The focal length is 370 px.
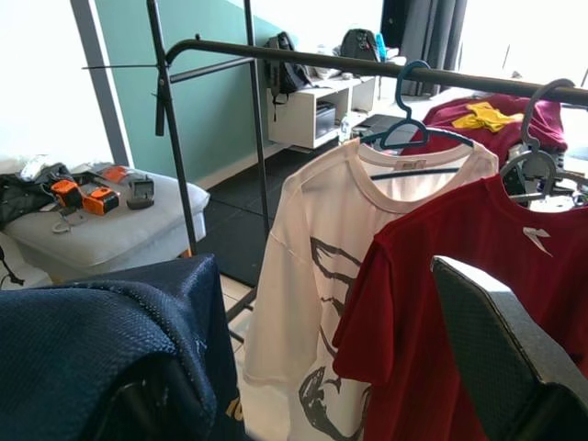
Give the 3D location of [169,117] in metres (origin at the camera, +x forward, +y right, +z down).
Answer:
(0.768, -0.253, -0.202)

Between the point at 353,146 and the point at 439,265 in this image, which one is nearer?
the point at 439,265

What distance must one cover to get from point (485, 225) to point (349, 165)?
170 millimetres

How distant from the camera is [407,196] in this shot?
0.499m

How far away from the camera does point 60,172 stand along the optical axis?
1.376m

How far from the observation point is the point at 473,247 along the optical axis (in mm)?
421

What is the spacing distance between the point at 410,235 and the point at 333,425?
37.6cm

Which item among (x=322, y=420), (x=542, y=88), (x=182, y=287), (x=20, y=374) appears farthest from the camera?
(x=322, y=420)

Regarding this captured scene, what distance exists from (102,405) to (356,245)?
0.448m

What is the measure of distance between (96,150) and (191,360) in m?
1.728

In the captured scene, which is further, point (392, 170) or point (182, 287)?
point (392, 170)

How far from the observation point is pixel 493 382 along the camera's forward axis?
7.7 centimetres

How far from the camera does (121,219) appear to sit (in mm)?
1219

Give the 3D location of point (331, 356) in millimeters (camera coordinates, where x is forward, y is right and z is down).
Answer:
(566, 59, 215)

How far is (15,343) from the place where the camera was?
6.7cm

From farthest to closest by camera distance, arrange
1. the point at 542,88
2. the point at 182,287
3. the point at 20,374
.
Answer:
the point at 542,88 → the point at 182,287 → the point at 20,374

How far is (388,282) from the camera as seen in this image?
42.6 cm

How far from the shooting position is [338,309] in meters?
0.538

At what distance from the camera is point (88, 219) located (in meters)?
1.213

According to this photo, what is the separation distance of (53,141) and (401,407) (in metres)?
1.496

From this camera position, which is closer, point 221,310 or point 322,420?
point 221,310

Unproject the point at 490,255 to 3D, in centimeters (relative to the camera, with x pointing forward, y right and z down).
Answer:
(42.3, 22.6, 4.6)

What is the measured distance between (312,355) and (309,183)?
26.6cm
